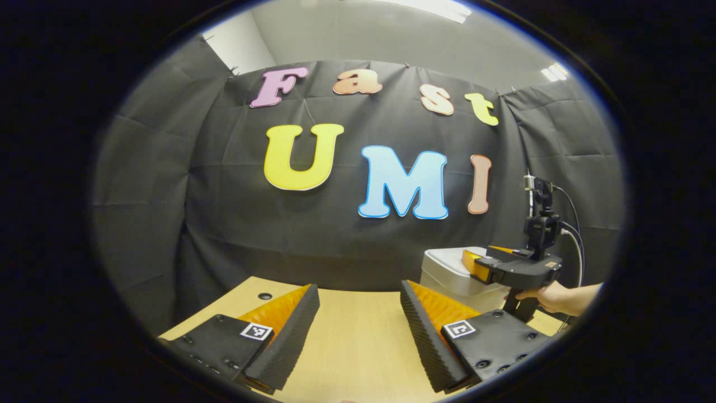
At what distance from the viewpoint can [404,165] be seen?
75.1cm

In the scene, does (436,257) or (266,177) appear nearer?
(436,257)

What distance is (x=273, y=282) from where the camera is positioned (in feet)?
2.283

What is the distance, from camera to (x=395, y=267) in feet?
2.387

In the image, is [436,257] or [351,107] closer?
[436,257]

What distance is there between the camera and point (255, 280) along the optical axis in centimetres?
67.5

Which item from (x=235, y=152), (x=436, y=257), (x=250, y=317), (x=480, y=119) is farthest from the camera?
(x=480, y=119)

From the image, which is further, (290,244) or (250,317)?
(290,244)

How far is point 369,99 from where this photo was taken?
2.495ft

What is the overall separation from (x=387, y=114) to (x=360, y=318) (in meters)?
0.989

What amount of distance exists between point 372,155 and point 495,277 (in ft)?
2.216

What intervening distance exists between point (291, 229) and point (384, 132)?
2.088ft

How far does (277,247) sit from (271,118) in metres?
0.708

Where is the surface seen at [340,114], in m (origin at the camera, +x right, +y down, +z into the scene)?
(-0.082, -0.497, 0.746)

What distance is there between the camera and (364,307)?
1.908 ft

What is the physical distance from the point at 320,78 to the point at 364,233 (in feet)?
3.216

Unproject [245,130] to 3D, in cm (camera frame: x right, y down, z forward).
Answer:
(-57.2, -43.7, 70.1)

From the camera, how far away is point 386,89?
2.530 ft

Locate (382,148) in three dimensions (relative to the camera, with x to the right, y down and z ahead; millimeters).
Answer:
(106, -288, 741)

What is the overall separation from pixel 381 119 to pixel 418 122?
194 mm

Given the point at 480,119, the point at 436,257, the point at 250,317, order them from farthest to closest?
1. the point at 480,119
2. the point at 436,257
3. the point at 250,317

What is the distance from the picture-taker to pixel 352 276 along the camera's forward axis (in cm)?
72.3

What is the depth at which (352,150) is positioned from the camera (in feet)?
2.431
